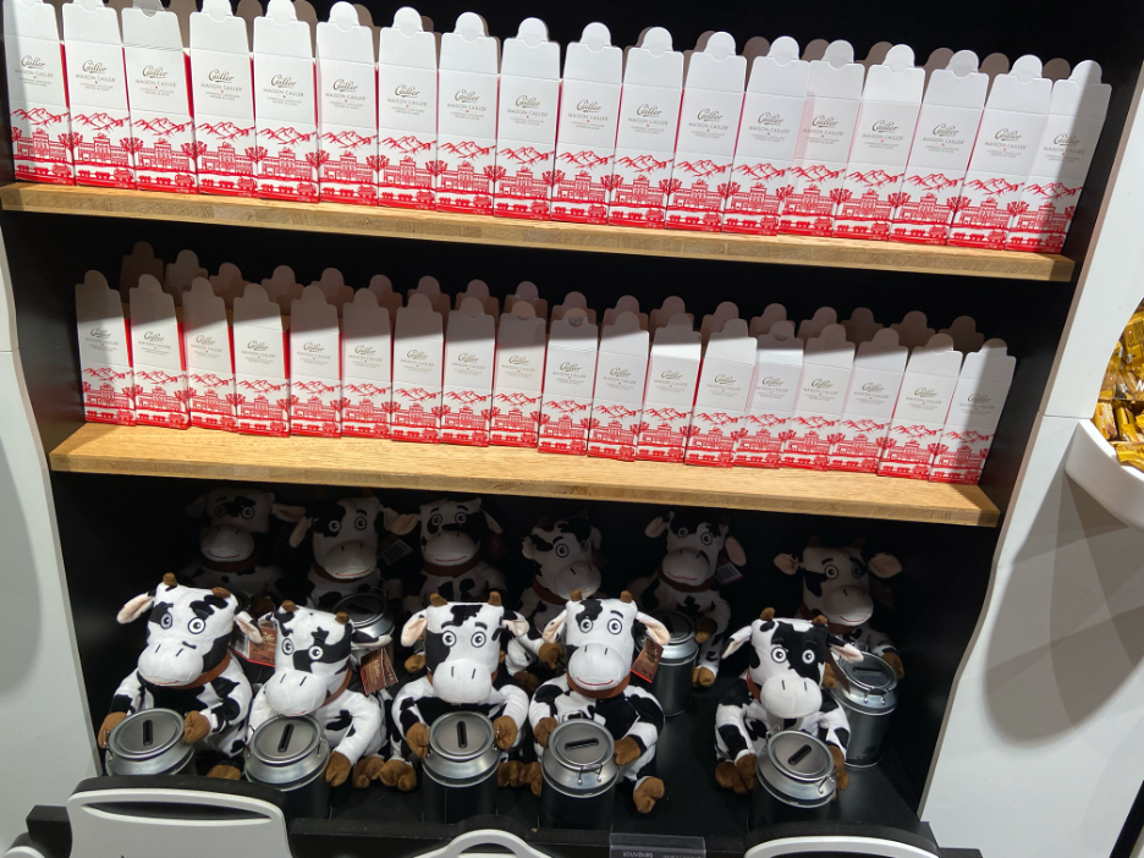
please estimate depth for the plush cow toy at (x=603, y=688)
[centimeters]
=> Maybe 114.2 centimeters.
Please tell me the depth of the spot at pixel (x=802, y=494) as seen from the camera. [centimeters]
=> Depth: 109.5 centimeters.
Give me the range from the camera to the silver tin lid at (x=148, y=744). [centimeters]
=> That's 108.7 centimeters.
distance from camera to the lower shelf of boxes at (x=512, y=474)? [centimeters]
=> Estimated at 109.1 centimeters.
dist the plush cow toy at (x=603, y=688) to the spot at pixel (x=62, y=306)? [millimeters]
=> Looks like 711 millimeters.
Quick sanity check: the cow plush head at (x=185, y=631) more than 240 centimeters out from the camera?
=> no
